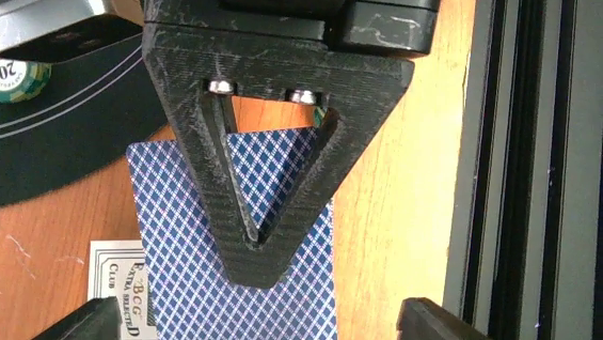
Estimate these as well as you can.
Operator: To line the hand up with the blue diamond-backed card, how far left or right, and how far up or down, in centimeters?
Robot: Left 1.2 cm, down 3.6 cm
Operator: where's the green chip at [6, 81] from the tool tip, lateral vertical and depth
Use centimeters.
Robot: Left 15.8 cm, up 1.6 cm, forward 18.5 cm
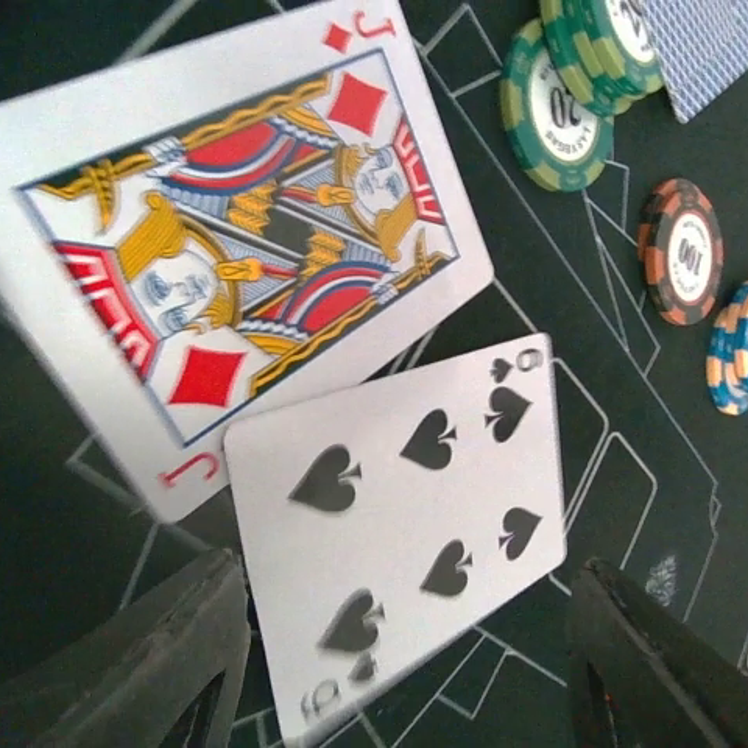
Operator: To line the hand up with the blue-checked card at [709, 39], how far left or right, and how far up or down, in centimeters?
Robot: Right 8.5 cm, up 8.3 cm
